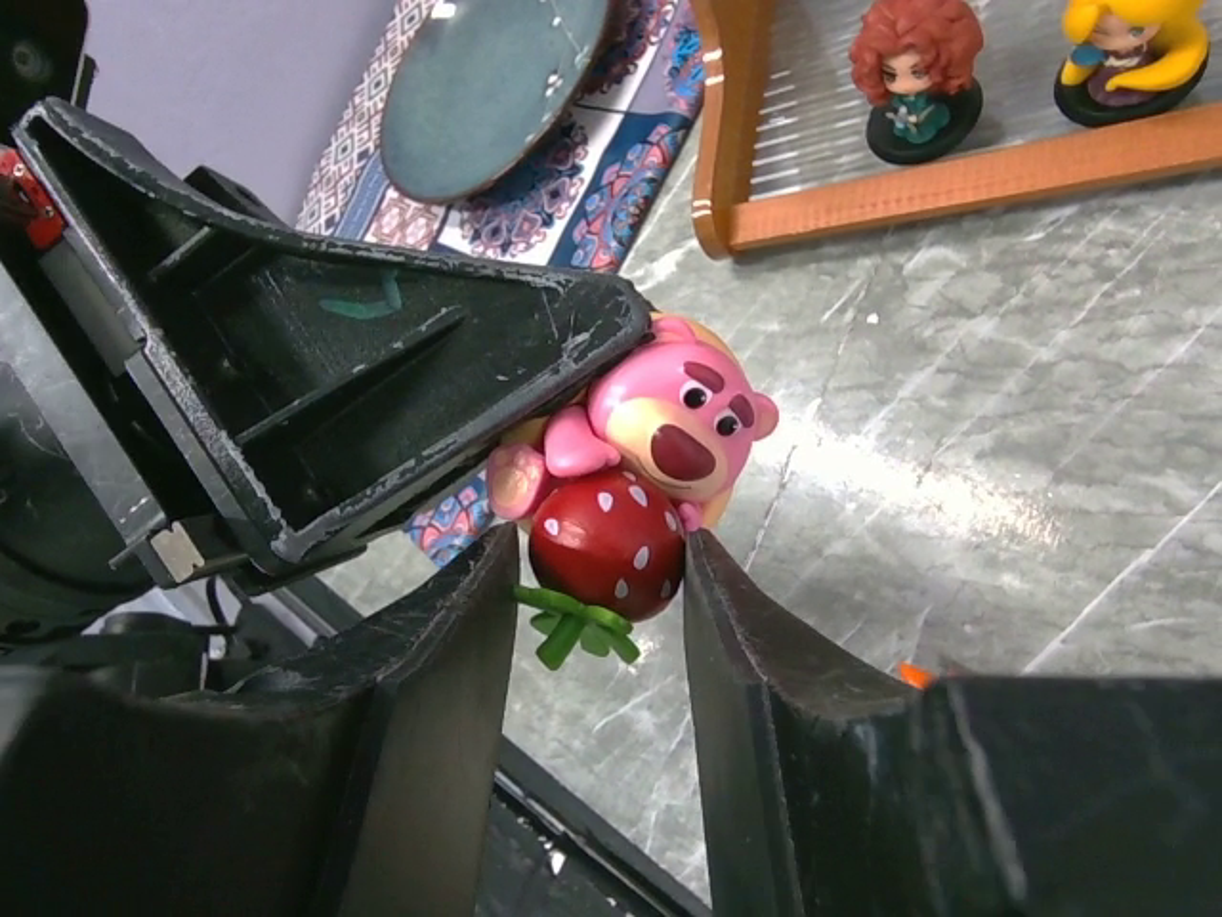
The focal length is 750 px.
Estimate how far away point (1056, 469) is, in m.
0.274
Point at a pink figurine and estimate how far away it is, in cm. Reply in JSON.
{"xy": [676, 411], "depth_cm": 14.7}
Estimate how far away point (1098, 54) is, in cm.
25.6
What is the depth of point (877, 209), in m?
0.317
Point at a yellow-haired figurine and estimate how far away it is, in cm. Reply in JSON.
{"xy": [1138, 56], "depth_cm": 25.2}
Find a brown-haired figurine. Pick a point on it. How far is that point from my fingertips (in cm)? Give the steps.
Where the fingertips would meet: at (598, 548), depth ≈ 14.9 cm
Brown-haired figurine: at (913, 52), depth ≈ 27.5 cm
Ahead = object depth − fingertip depth = 27.5 − 14.9 = 12.6 cm
Right of the fingertips ≈ 11.2 cm
Down from the fingertips ≈ -16.7 cm
Distance = √(ahead² + right² + down²) = √(12.6² + 11.2² + (-16.7)²) = 23.7 cm
